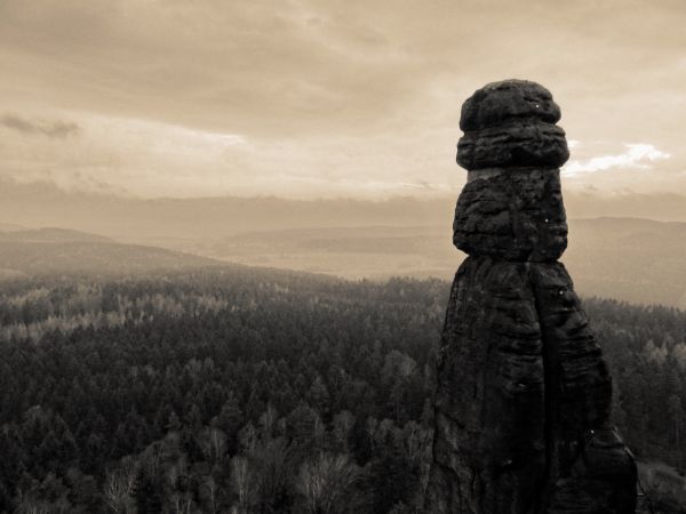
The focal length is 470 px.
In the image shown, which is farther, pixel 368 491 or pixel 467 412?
pixel 368 491

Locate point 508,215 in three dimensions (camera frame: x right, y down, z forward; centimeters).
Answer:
(776, -196, 2222)

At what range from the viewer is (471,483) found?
838 inches

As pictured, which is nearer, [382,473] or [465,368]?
[465,368]

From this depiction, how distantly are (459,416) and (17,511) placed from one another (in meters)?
72.6

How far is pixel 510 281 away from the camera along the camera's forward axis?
21.7m

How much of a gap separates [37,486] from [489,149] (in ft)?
294

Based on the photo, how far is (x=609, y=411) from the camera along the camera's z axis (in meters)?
21.5

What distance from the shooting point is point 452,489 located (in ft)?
73.2

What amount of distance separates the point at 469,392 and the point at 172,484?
72207mm

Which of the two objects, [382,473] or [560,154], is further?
[382,473]

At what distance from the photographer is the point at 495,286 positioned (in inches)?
870

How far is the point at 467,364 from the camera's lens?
2275 centimetres

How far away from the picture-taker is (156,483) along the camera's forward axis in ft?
254

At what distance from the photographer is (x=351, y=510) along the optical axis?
6912cm

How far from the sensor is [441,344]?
2498 cm

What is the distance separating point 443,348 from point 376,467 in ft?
186

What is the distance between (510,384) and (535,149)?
35.2 ft

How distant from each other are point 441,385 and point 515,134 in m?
12.8

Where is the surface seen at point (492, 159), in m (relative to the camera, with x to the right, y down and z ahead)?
(7.17, -4.70, 22.75)

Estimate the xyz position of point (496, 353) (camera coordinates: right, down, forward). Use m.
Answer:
(6.99, 4.39, 21.52)
